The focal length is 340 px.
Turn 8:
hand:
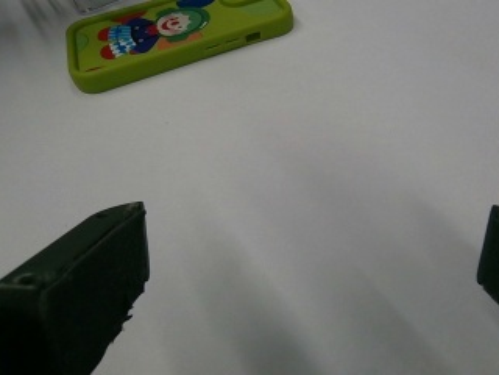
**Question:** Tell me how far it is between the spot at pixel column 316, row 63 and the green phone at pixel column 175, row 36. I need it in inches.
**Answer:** 3.8 inches

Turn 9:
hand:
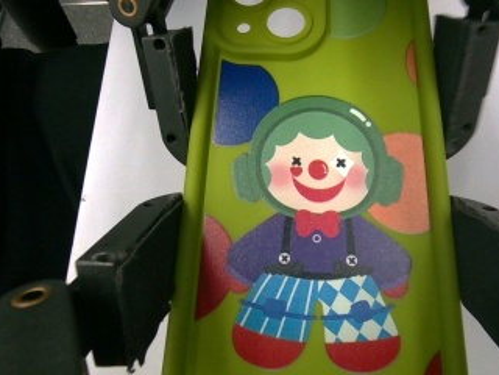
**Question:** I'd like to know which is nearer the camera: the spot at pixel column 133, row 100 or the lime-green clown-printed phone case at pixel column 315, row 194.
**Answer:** the lime-green clown-printed phone case at pixel column 315, row 194

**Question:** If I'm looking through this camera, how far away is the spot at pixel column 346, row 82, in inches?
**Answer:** 3.7 inches

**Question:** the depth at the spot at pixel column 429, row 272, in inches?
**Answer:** 3.2 inches

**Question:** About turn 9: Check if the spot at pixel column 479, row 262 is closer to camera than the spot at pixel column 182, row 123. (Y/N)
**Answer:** Y

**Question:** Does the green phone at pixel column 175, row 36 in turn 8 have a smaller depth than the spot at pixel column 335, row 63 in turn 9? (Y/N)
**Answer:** N

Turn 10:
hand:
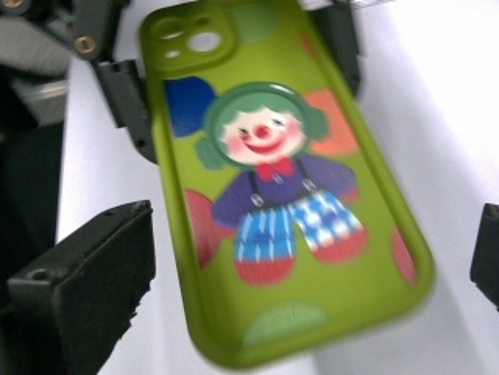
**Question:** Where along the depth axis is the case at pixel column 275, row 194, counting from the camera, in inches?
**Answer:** 4.8 inches

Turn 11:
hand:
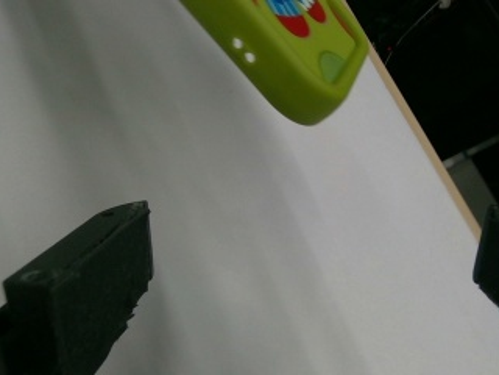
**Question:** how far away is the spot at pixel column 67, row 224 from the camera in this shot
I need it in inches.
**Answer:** 5.3 inches

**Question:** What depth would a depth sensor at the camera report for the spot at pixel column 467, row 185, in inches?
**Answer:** 56.5 inches

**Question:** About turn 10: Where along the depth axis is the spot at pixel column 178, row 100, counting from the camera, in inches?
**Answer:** 5.7 inches

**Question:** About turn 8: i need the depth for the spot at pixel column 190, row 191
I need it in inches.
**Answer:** 6.6 inches

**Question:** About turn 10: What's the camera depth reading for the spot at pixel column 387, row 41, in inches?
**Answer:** 10.1 inches

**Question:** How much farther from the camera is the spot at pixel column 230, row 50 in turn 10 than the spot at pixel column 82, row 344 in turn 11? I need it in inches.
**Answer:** 3.4 inches

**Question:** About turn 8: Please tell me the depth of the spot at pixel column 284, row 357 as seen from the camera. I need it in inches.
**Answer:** 4.7 inches

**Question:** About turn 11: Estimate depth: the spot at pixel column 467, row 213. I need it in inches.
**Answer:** 16.4 inches

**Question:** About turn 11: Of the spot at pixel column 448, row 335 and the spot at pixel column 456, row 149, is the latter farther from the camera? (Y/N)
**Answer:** Y

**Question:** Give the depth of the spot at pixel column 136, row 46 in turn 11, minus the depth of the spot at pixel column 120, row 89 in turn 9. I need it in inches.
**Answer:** -1.3 inches

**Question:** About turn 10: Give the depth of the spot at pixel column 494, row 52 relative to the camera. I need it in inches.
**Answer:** 9.4 inches

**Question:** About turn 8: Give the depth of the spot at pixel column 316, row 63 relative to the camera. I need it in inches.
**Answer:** 8.3 inches

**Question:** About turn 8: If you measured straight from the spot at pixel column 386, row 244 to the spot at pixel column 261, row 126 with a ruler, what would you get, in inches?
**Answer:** 3.6 inches

